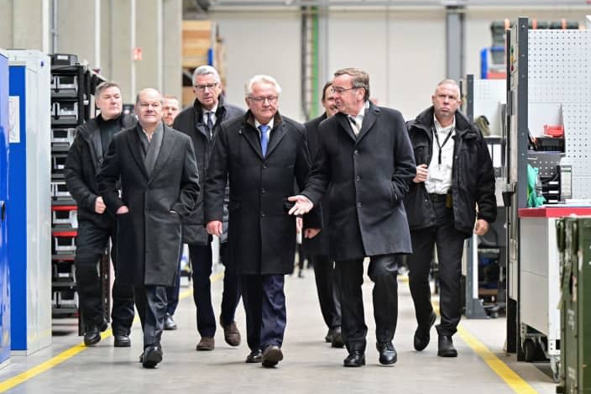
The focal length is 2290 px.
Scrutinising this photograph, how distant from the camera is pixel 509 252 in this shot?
16689mm

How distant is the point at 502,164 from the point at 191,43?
28.5 meters

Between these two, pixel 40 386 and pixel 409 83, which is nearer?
pixel 40 386

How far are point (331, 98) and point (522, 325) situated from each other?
12.2 ft

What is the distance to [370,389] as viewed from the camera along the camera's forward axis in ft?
44.1

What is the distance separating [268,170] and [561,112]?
2.19 metres

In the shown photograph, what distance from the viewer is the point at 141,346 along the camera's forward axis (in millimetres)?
17945

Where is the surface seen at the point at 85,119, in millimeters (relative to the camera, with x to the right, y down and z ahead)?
(-1830, -672, 19894)

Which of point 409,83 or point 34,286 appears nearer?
point 34,286

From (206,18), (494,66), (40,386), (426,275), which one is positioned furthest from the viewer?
(206,18)

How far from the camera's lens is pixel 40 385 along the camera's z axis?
13997mm

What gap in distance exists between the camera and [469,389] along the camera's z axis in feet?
44.2

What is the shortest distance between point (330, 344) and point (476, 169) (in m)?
2.51

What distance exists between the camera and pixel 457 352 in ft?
56.2

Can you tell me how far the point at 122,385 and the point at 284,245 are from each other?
2.06 meters

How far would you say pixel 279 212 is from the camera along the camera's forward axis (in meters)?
15.6

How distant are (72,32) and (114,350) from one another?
43.8 ft

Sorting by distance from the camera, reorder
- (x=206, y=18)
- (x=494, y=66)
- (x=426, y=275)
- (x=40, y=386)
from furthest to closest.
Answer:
(x=206, y=18)
(x=494, y=66)
(x=426, y=275)
(x=40, y=386)

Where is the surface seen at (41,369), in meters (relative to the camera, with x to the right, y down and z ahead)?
(-1.72, 1.16, 15.46)

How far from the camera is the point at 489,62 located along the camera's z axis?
116ft

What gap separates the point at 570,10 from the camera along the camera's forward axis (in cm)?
5475

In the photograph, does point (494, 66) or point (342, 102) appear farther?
point (494, 66)

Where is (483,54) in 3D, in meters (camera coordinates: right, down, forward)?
(3.01, -2.28, 36.60)
